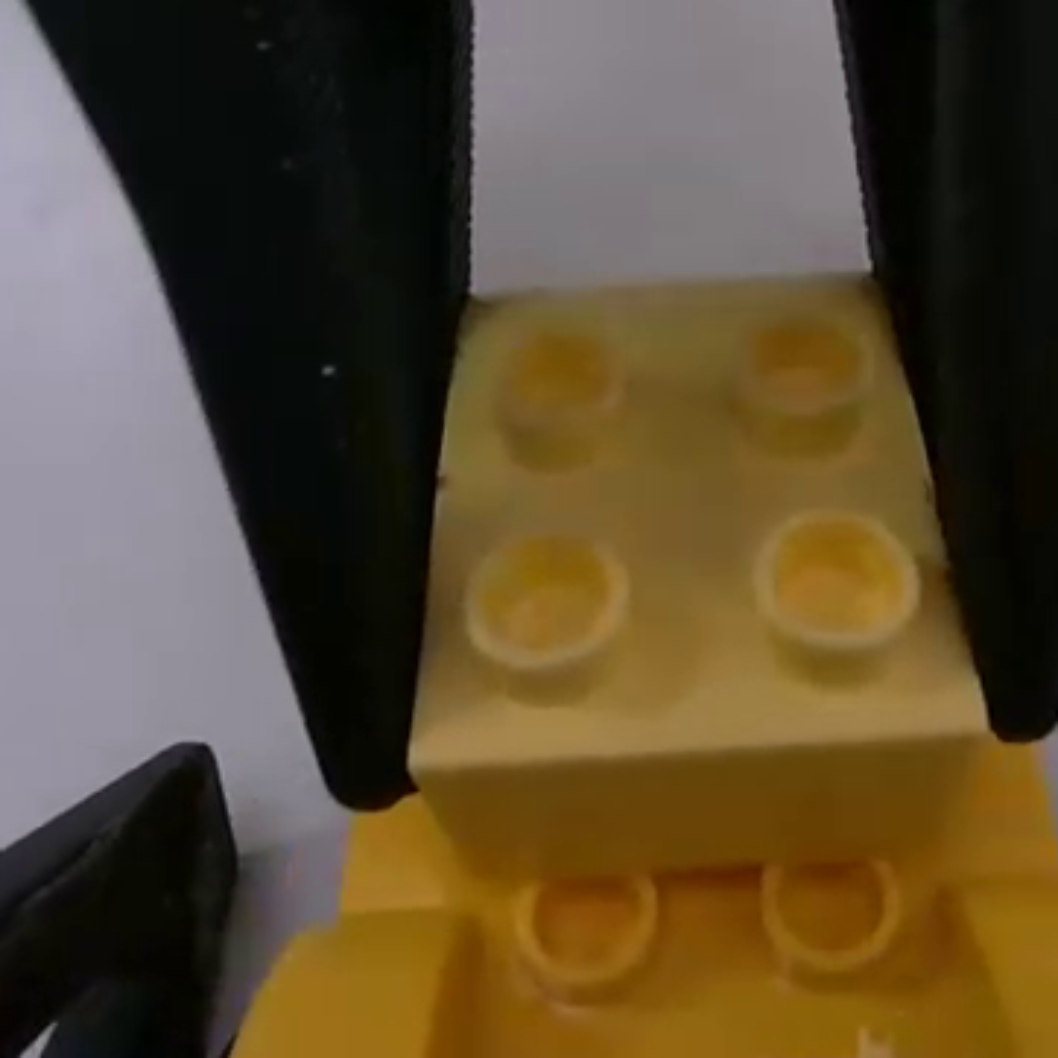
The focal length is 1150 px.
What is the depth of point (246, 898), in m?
0.099
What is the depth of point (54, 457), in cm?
13.2
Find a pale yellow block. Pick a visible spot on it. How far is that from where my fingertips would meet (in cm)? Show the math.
Where the fingertips would meet: at (705, 804), depth ≈ 9.5 cm
Pale yellow block: at (702, 752), depth ≈ 6.8 cm
Ahead = object depth - fingertip depth = 6.8 - 9.5 = -2.7 cm
Right of the fingertips ≈ 0.0 cm
Down from the fingertips ≈ -1.3 cm
Distance = √(ahead² + right² + down²) = √((-2.7)² + 0.0² + (-1.3)²) = 3.0 cm
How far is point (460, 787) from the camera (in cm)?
6.9
